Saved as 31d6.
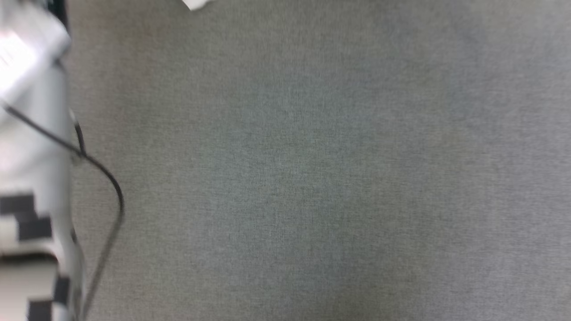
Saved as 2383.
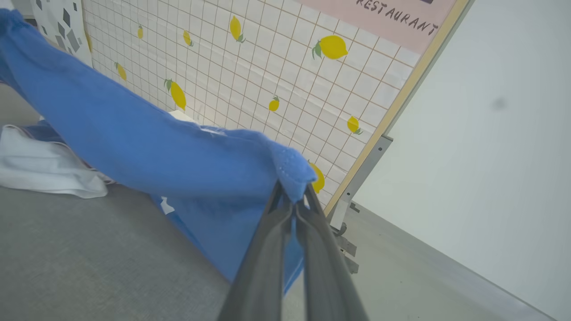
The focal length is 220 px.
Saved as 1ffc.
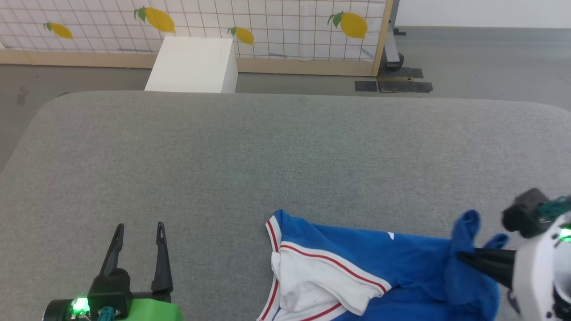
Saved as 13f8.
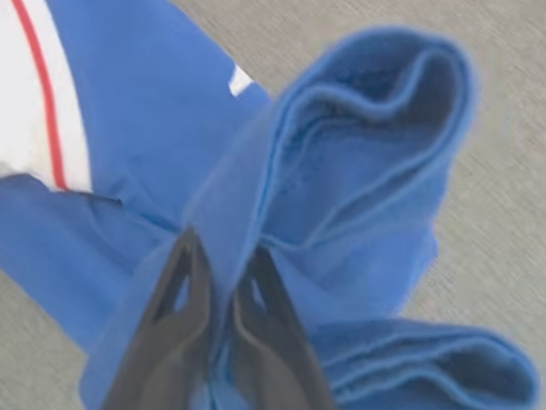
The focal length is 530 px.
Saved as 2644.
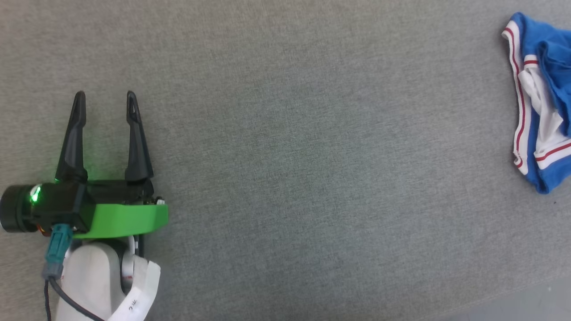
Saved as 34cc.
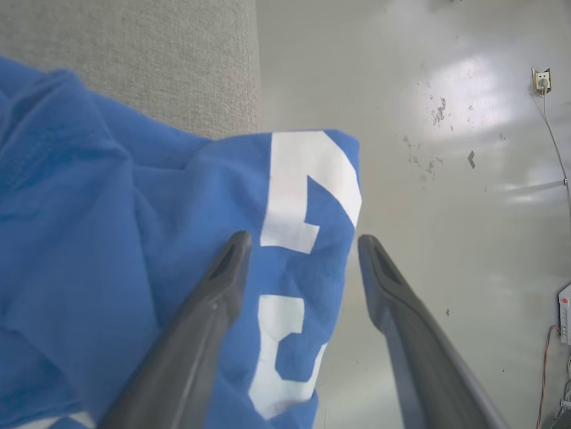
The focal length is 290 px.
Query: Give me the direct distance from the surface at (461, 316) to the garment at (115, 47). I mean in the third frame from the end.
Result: 200 mm.
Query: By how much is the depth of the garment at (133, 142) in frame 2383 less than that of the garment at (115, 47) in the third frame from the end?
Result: 83 mm.
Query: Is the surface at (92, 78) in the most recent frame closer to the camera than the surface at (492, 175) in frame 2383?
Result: Yes.
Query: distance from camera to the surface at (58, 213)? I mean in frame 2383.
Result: 229 mm.
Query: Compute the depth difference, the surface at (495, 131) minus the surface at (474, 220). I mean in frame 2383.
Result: -119 mm.
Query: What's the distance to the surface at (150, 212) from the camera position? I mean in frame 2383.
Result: 278 mm.
